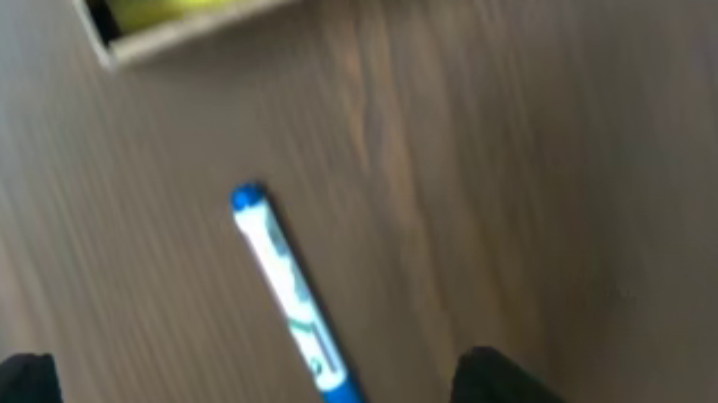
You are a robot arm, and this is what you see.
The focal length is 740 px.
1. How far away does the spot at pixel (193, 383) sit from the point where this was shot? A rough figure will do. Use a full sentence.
The z-distance from the camera to the spot at pixel (193, 383) is 0.34 m.
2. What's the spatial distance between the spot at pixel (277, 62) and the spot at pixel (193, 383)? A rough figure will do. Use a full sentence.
A straight line from the spot at pixel (277, 62) to the spot at pixel (193, 383) would be 0.15 m long.
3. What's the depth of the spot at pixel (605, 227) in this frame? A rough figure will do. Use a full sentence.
The z-distance from the camera to the spot at pixel (605, 227) is 0.40 m.
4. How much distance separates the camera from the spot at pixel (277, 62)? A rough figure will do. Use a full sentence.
The distance between the lens and the spot at pixel (277, 62) is 0.32 m.
